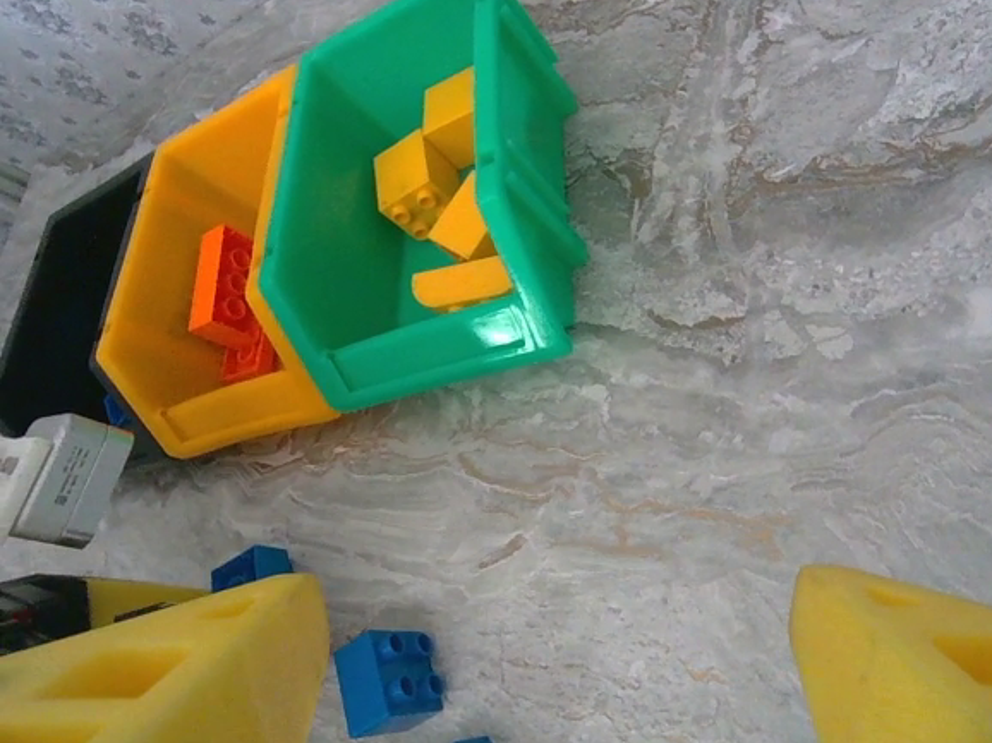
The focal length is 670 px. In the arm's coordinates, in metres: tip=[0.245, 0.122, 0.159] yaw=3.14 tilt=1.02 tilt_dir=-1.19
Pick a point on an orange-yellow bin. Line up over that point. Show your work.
Orange-yellow bin: pixel (215, 172)
Going straight down, the gripper lands at: (806, 644)
Gap right in the image ≈ -0.278 m
Gap up in the image ≈ 0.269 m
Image right, in the arm's axes = (cos(yaw), sin(yaw)) = (cos(3.14), sin(3.14)) = (-1.000, 0.002)
Image up, in the arm's axes = (-sin(yaw), cos(yaw)) = (-0.002, -1.000)
Move = gap right × image right + gap up × image up = -0.278 × (-1.000, 0.002) + 0.269 × (-0.002, -1.000) = (0.277, -0.270) m
Goal = tip + move = (0.245, 0.122) + (0.277, -0.270) = (0.522, -0.148) m
Length of the move = √(0.277² + (-0.270)²) = 0.387 m
Lined up already (within 0.02 m)? 0.387 ≥ 0.02, so no
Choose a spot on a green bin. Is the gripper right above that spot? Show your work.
Green bin: pixel (337, 270)
Going straight down, the gripper lands at: (806, 644)
Gap right in the image ≈ -0.169 m
Gap up in the image ≈ 0.166 m
Image right, in the arm's axes = (cos(yaw), sin(yaw)) = (cos(3.14), sin(3.14)) = (-1.000, 0.002)
Image up, in the arm's axes = (-sin(yaw), cos(yaw)) = (-0.002, -1.000)
Move = gap right × image right + gap up × image up = -0.169 × (-1.000, 0.002) + 0.166 × (-0.002, -1.000) = (0.169, -0.166) m
Goal = tip + move = (0.245, 0.122) + (0.169, -0.166) = (0.414, -0.044) m
Length of the move = √(0.169² + (-0.166)²) = 0.237 m
Lined up (within 0.02 m)? 0.237 ≥ 0.02, so no
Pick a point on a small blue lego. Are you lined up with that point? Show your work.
Small blue lego: pixel (390, 687)
Going straight down, the gripper lands at: (806, 644)
Gap right in the image ≈ -0.141 m
Gap up in the image ≈ -0.009 m
Image right, in the arm's axes = (cos(yaw), sin(yaw)) = (cos(3.14), sin(3.14)) = (-1.000, 0.002)
Image up, in the arm's axes = (-sin(yaw), cos(yaw)) = (-0.002, -1.000)
Move = gap right × image right + gap up × image up = -0.141 × (-1.000, 0.002) + (-0.009) × (-0.002, -1.000) = (0.141, 0.009) m
Goal = tip + move = (0.245, 0.122) + (0.141, 0.009) = (0.386, 0.131) m
Length of the move = √(0.141² + 0.009²) = 0.141 m
Lined up (within 0.02 m)? 0.141 ≥ 0.02, so no
